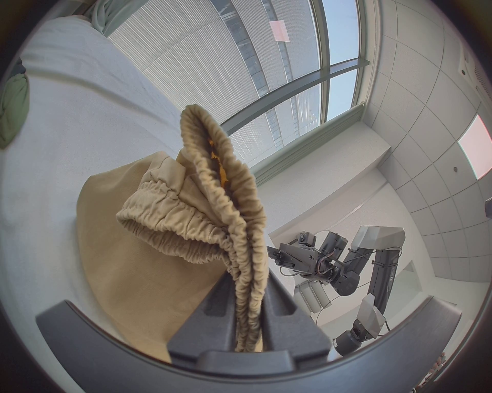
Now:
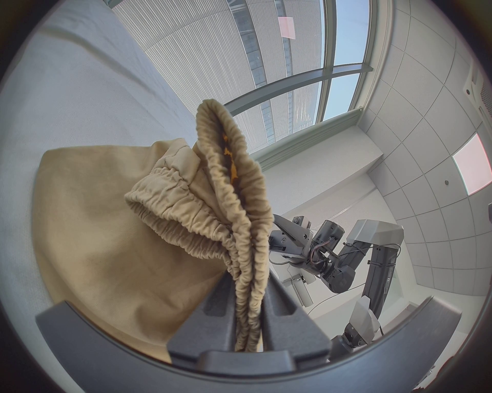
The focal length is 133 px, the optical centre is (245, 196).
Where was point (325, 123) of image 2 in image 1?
[330, 123]
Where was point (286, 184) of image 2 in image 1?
[297, 186]
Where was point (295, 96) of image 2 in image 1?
[297, 100]
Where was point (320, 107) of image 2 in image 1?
[323, 107]
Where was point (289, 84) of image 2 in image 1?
[291, 89]
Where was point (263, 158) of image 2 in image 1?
[273, 163]
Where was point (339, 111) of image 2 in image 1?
[342, 109]
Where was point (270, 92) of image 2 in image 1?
[274, 99]
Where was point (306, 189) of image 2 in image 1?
[317, 190]
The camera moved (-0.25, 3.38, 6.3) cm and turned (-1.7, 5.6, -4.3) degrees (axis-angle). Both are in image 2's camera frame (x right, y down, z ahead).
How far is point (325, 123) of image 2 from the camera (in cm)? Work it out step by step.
Same point in image 1: (330, 123)
Lens distortion: too large to triangulate
Depth ~ 166.6 cm
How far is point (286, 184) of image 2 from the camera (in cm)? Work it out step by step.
Same point in image 1: (297, 186)
Lens distortion: small
Without the rotation = (297, 186) rotated by (1.7, -5.6, 4.3) degrees = (283, 186)
Disparity in x = 283 - 286 = -3 px, too small to triangulate
Depth ~ 197.7 cm
